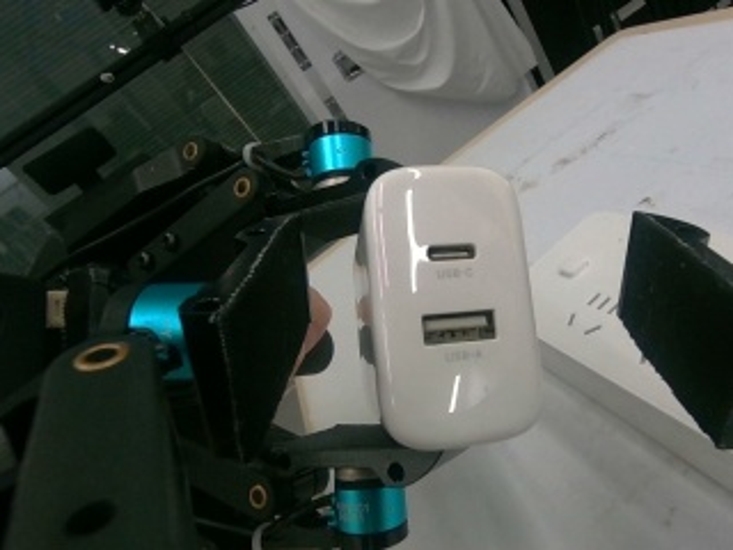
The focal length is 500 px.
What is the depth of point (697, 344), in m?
0.080
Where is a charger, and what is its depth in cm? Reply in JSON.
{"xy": [450, 310], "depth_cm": 8.4}
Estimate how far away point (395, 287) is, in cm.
8.3
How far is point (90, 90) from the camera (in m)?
1.022
